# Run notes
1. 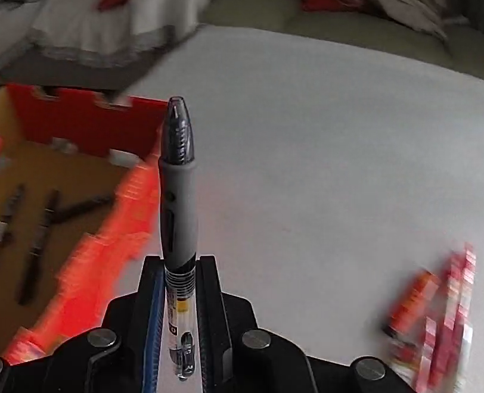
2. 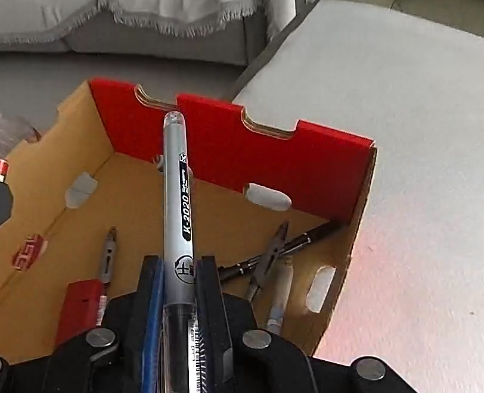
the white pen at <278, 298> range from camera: 246 mm
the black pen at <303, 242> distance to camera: 276 mm
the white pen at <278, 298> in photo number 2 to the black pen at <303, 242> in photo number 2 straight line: 51 mm
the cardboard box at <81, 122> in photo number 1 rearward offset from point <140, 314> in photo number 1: 296 mm
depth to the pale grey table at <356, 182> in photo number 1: 405 mm
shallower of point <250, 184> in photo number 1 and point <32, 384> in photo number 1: point <32, 384> in photo number 1
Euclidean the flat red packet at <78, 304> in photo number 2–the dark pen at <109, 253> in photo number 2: 50 mm
